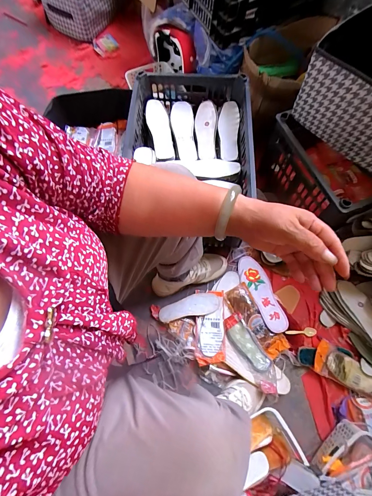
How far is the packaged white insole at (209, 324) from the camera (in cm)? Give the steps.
Opposite edges: (210, 291), (209, 364)
Real size ≈ 21.4 cm
Size in pixels = √((210 - 209)² + (364 - 291)²) = 73 px
Focal length ≈ 260 px
Depth = focal length · real size / size in pixels = 260 · 21.4 / 73 = 76.2 cm
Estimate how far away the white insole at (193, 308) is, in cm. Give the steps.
Opposite edges: (158, 313), (220, 300)
Real size ≈ 19.3 cm
Size in pixels = √((220 - 158)² + (313 - 300)²) = 63 px
Depth = focal length · real size / size in pixels = 260 · 19.3 / 63 = 79.7 cm
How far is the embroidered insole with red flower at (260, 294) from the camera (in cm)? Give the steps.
Opposite edges: (240, 257), (284, 332)
Real size ≈ 26.7 cm
Size in pixels = √((284 - 240)² + (332 - 257)²) = 87 px
Depth = focal length · real size / size in pixels = 260 · 26.7 / 87 = 79.8 cm
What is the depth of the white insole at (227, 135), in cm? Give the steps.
Opposite edges: (229, 101), (227, 161)
Real size ≈ 19.0 cm
Size in pixels = √((229 - 227)² + (161 - 101)²) = 60 px
Depth = focal length · real size / size in pixels = 260 · 19.0 / 60 = 82.3 cm
